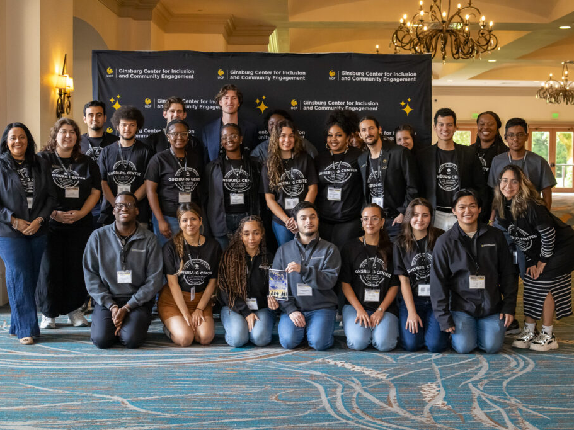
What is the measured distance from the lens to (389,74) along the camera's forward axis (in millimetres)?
5507

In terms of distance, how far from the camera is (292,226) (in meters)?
4.45

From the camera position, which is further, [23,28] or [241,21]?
[241,21]

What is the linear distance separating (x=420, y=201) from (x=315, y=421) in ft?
6.02

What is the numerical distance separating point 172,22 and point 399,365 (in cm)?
831

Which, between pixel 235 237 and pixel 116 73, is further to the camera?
pixel 116 73

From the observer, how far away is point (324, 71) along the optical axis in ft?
18.1

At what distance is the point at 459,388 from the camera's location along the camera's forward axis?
326cm

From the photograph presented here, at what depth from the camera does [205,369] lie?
3592 mm

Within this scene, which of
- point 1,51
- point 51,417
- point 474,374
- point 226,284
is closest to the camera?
point 51,417

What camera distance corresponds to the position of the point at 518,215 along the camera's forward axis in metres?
4.00

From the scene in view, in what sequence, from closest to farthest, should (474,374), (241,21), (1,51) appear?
1. (474,374)
2. (1,51)
3. (241,21)

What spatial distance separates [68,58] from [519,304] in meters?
5.01

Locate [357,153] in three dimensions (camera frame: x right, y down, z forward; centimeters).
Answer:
(53, -47, 467)

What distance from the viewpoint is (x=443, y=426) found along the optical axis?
9.03 feet

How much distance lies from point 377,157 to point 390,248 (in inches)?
29.2

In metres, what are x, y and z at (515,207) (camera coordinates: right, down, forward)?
(1.48, -0.05, 3.99)

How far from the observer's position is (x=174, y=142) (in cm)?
466

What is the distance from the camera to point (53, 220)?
4517 mm

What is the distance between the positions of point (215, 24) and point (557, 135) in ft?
52.0

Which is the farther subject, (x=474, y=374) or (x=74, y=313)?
(x=74, y=313)

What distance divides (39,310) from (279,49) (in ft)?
31.5

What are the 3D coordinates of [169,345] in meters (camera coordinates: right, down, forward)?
(-0.78, 0.87, 4.14)
